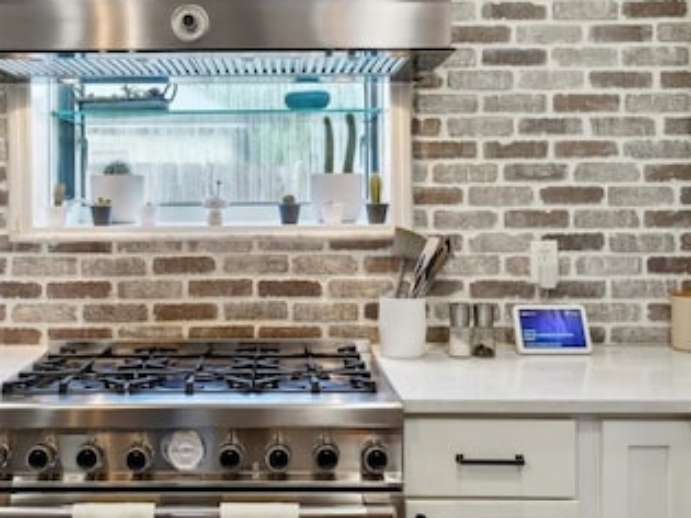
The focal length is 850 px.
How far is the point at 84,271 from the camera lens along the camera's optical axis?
8.68 feet

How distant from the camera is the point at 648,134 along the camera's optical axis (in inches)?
107

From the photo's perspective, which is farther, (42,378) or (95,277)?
(95,277)

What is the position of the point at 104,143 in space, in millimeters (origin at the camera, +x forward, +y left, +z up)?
(2721, 793, 378)

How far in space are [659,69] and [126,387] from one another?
1.87 m

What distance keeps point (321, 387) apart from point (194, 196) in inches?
36.8

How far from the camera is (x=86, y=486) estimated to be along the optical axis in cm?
196

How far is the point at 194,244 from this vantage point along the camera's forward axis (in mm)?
2658

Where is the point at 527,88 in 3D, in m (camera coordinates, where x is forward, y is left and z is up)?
(2.68, -0.57, 0.54)

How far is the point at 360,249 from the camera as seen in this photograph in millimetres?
2688

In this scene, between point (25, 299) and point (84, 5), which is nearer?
point (84, 5)

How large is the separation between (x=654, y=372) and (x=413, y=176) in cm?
88

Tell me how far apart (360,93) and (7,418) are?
4.78 feet

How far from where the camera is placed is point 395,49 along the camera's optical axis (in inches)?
79.6

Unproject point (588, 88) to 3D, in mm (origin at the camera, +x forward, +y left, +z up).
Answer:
(2688, -760, 536)

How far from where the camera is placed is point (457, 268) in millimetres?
2714

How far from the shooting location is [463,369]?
2.37m

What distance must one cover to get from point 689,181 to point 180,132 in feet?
5.31

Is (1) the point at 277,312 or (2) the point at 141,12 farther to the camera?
(1) the point at 277,312

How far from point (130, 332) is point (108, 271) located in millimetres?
205

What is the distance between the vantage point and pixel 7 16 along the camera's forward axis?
196 centimetres
